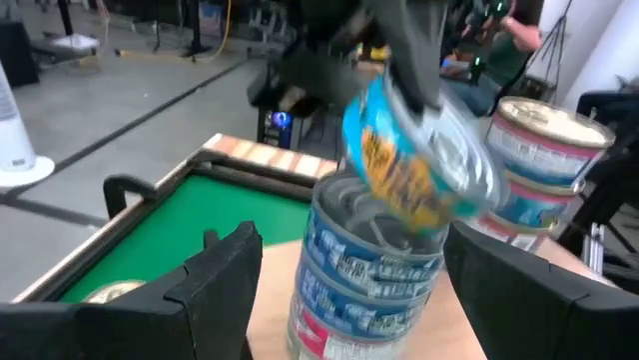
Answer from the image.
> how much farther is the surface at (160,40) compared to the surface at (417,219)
427.9 centimeters.
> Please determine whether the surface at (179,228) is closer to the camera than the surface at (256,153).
Yep.
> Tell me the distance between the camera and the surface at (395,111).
13.8 centimeters.
